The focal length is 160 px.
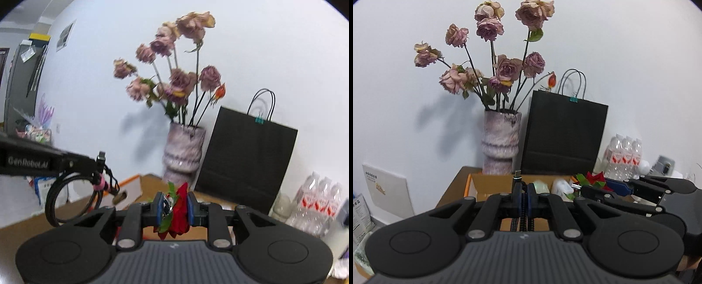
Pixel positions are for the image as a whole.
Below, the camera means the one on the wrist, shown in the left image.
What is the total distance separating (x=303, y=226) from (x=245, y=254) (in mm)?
604

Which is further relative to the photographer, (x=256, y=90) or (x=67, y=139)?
(x=67, y=139)

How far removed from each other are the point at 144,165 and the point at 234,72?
54.1cm

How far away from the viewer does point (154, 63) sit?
634mm

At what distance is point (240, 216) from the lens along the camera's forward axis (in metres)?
0.079

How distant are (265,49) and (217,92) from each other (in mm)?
339

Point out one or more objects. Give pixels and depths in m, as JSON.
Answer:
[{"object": "soft red flower", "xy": [179, 210], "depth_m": 0.112}]

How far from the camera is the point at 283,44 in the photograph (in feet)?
1.227

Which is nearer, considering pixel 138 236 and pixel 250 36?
pixel 138 236

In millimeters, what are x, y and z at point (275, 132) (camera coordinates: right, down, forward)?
(271, -66, 376)

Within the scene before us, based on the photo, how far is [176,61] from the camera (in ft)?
1.850

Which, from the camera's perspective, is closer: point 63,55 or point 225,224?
point 225,224

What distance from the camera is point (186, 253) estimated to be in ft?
0.166

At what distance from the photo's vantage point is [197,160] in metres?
0.528

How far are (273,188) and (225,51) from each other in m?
0.494

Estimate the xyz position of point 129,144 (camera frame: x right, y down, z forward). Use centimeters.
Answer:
(-22.1, -6.0, 76.3)

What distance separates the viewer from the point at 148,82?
1.463ft

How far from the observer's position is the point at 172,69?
1.241 ft
